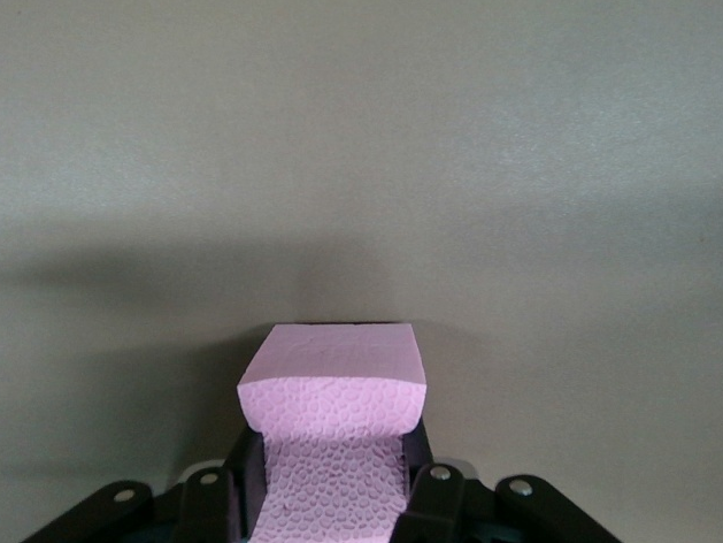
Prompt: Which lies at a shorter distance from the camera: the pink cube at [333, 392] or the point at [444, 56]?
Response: The pink cube at [333, 392].

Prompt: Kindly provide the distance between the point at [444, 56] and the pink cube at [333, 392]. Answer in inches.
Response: 5.9in.

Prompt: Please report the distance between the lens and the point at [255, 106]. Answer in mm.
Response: 197mm.

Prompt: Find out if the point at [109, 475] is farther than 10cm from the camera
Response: Yes.

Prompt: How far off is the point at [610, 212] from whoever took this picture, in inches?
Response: 7.8in.

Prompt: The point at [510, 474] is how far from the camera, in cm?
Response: 21.6cm.

